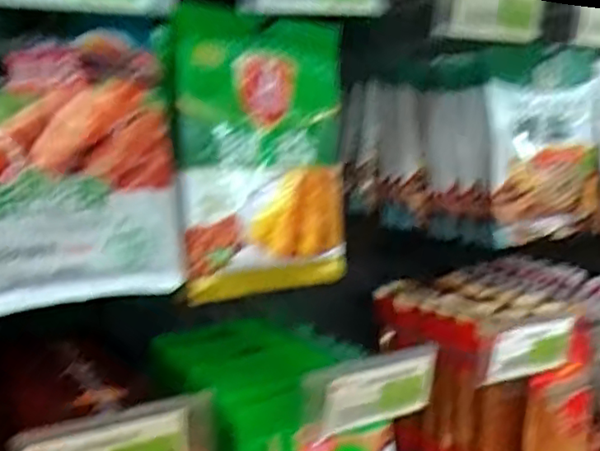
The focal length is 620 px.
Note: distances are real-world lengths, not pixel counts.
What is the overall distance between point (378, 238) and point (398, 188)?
35.8cm

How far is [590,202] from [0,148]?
517 millimetres

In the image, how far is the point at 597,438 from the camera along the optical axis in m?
0.703

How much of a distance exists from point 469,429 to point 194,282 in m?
0.403

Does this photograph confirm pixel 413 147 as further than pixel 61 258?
Yes

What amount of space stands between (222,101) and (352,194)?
0.994 ft

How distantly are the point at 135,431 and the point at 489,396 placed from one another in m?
0.435

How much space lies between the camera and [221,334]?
1.965 feet

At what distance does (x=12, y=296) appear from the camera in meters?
0.370

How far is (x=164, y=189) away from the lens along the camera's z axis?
1.289 ft

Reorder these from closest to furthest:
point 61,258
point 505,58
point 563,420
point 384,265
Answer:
point 61,258
point 505,58
point 563,420
point 384,265

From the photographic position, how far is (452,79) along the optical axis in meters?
0.590

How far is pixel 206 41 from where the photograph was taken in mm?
384

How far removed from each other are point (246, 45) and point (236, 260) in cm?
13.9

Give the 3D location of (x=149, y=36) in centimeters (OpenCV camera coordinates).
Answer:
(-9.0, -11.3, 37.3)

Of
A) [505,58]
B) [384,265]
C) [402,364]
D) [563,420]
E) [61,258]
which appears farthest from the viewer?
[384,265]

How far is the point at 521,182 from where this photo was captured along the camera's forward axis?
56.3 cm

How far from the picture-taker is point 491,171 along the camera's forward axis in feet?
1.841

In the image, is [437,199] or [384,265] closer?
[437,199]

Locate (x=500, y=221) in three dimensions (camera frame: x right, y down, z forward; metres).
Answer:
(0.181, -0.004, 0.563)

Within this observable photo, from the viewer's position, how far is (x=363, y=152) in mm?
685

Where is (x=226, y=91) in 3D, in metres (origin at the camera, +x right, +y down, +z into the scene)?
(-0.047, -0.085, 0.396)

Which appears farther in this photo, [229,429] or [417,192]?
[417,192]
